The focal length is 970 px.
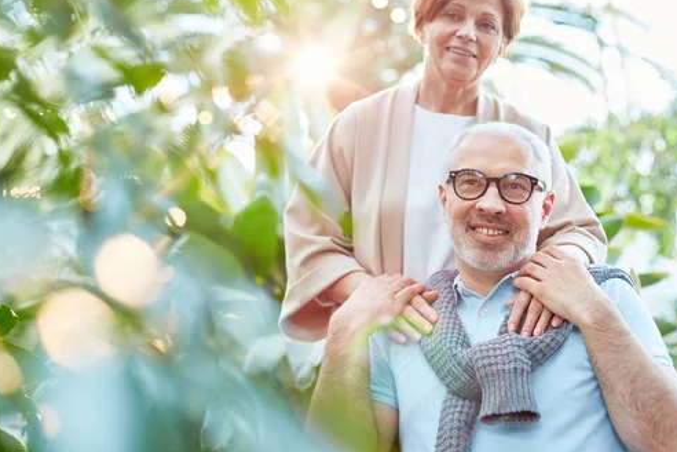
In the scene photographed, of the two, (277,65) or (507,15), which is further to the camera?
(507,15)

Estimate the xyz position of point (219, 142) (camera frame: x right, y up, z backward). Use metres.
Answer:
(-0.07, 0.05, -0.60)

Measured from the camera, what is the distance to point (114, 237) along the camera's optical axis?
76 cm

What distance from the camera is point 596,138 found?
7.04 meters

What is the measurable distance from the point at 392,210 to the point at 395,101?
25 cm

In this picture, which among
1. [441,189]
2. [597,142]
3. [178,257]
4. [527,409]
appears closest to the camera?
[178,257]

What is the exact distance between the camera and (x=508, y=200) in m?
1.63

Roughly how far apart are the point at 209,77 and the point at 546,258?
1142 mm

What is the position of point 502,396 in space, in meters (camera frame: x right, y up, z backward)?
(0.25, -0.26, -1.47)

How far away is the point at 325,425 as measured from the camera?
1335 millimetres

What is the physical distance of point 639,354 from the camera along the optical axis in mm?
1487

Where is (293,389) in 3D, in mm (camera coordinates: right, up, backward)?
(-97, -353, -2103)

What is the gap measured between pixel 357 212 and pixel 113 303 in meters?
1.16

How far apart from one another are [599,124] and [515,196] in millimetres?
6575

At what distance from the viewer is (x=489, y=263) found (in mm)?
1656

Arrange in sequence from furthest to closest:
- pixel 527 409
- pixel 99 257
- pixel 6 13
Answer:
pixel 527 409, pixel 99 257, pixel 6 13

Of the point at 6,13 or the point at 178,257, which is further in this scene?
the point at 178,257

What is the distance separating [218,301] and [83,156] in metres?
0.21

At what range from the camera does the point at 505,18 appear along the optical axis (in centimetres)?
183

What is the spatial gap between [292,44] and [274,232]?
1.51 metres

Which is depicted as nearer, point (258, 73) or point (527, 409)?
point (258, 73)

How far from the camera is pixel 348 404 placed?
1.61m

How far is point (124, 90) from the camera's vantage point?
540mm
